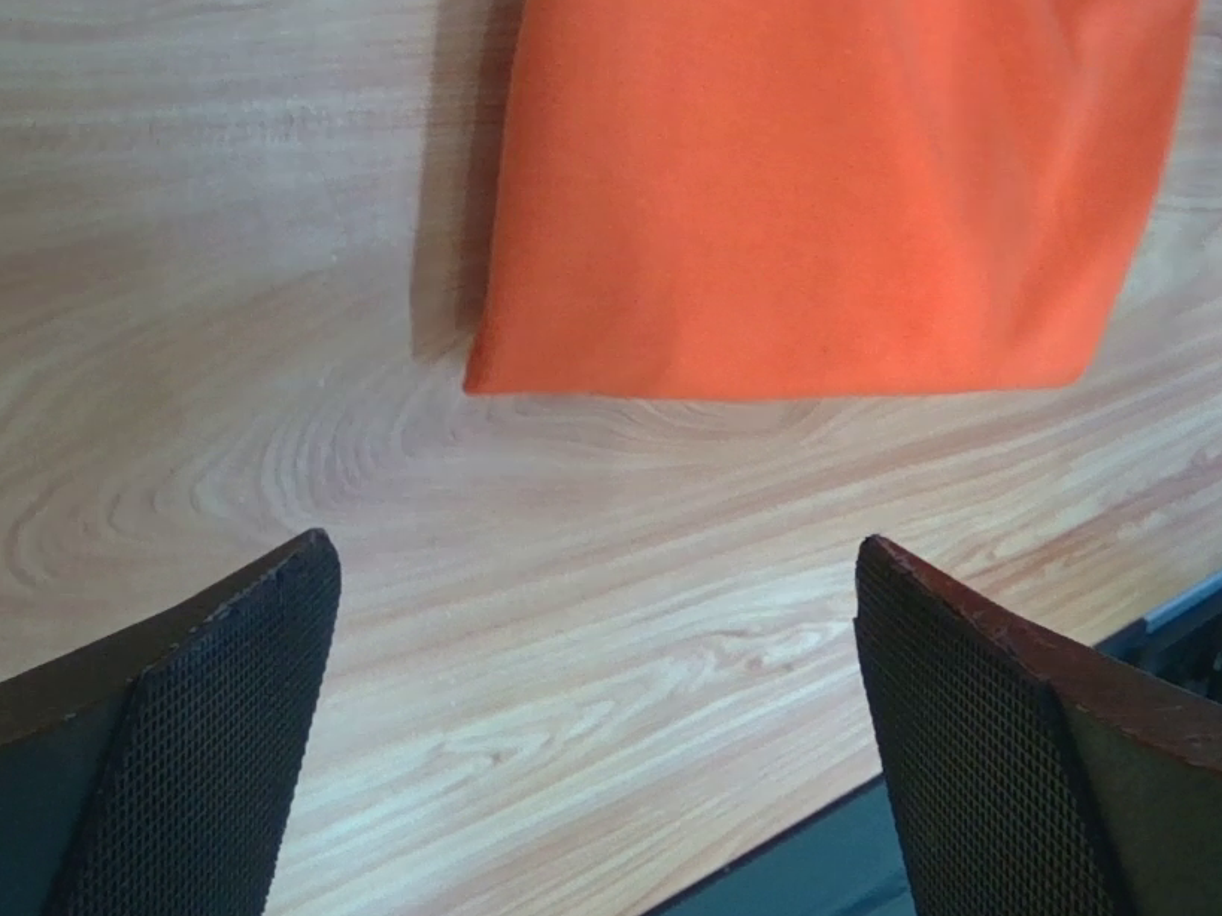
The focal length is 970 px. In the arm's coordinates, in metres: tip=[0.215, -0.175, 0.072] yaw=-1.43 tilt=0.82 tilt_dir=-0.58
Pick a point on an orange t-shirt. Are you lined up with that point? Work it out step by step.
Orange t-shirt: pixel (842, 136)
Spot straight below the gripper: (414, 450)
Gap right in the picture ≈ 0.089 m
Gap up in the picture ≈ 0.063 m
Picture right, in the arm's axes = (cos(yaw), sin(yaw)) = (cos(-1.43), sin(-1.43)) = (0.140, -0.990)
Picture up, in the arm's axes = (-sin(yaw), cos(yaw)) = (0.990, 0.140)
Move = gap right × picture right + gap up × picture up = 0.089 × (0.140, -0.990) + 0.063 × (0.990, 0.140) = (0.075, -0.079) m
Goal = tip + move = (0.215, -0.175) + (0.075, -0.079) = (0.290, -0.254) m
Distance to move = √(0.075² + (-0.079)²) = 0.109 m
Lined up (within 0.02 m)? 0.109 ≥ 0.02, so no
